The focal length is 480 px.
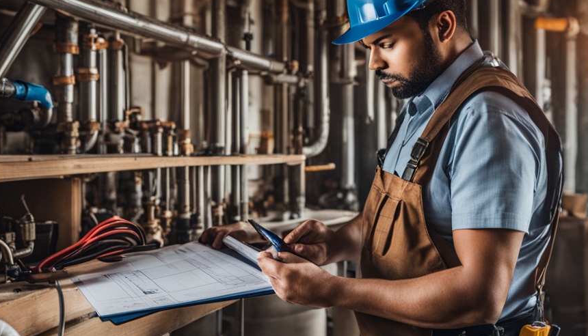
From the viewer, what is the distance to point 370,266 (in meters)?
0.93

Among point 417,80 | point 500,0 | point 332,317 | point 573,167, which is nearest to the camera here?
point 417,80

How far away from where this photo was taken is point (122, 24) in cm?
151

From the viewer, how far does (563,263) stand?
267 cm

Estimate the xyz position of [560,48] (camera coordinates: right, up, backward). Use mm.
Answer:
(1935, 869, -3473)

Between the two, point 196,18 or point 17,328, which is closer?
point 17,328

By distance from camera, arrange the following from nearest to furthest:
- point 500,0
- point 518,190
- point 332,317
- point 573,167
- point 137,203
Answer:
point 518,190
point 137,203
point 332,317
point 500,0
point 573,167

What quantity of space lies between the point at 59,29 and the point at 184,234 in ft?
2.74

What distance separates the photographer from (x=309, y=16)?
3.40 metres

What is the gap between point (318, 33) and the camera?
106 inches

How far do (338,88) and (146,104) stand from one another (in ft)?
4.68

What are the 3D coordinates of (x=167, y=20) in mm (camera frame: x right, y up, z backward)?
(-737, 866, -2808)

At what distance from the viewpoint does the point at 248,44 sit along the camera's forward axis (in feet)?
8.46

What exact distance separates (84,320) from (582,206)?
274cm

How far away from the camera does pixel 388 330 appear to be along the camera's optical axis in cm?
89

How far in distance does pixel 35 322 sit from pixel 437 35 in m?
0.88

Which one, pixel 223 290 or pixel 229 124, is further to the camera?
pixel 229 124

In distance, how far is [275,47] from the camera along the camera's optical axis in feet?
11.7

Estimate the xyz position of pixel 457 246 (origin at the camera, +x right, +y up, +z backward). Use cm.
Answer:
(25, -12, -74)

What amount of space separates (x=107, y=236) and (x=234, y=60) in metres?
1.23

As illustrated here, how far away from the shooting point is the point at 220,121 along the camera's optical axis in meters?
2.11

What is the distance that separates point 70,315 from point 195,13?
2.42 m

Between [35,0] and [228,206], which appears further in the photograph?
[228,206]
